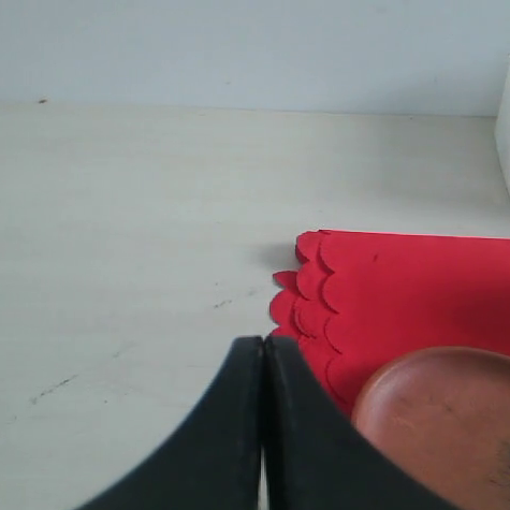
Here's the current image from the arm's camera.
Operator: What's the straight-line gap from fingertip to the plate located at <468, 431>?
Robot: 214 mm in a straight line.
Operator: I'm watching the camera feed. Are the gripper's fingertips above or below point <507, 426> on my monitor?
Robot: The gripper's fingertips appear above point <507, 426> in the photo.
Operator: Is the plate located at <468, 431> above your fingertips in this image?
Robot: No.
